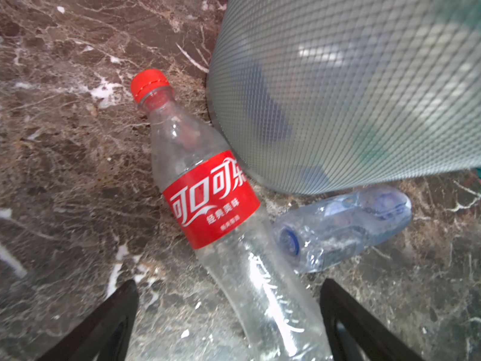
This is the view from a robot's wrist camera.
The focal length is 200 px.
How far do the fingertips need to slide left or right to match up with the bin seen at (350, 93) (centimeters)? It's 6.4 centimeters right.
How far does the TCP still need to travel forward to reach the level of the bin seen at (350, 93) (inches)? That'd be 1.9 inches.
